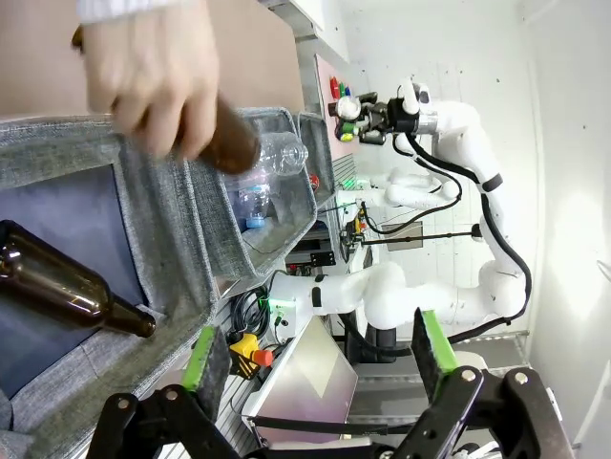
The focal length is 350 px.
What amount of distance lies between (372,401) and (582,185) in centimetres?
290.9

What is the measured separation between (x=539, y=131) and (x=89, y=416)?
368.3 cm

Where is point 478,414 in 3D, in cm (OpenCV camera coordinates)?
(5.3, 5.5, 8.7)

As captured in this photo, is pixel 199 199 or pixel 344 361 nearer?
pixel 199 199

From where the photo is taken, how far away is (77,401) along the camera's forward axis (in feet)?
0.788

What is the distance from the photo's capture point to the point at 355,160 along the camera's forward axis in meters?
3.266

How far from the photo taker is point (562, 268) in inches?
104.18

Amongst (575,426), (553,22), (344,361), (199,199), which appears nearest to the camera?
(199,199)

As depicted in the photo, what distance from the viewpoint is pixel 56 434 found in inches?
7.21

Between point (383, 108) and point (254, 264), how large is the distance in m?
0.517

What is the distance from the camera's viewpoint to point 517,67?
2544mm

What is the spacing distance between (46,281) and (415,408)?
3.668 metres

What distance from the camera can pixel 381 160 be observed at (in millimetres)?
3187

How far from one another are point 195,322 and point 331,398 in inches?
35.62

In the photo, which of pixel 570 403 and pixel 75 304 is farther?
pixel 570 403

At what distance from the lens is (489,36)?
251.1 centimetres

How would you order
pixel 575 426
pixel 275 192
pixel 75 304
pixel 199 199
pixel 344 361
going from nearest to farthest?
pixel 75 304, pixel 199 199, pixel 275 192, pixel 344 361, pixel 575 426

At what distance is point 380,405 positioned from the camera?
10.744 feet

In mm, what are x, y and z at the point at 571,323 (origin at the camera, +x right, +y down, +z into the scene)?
(2453, 820, 2446)

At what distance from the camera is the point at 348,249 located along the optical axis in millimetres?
2203

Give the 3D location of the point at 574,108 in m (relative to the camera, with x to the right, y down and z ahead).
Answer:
(2.067, -0.973, 1.954)

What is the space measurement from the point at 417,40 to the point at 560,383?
3.648m

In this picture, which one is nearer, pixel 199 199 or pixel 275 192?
pixel 199 199
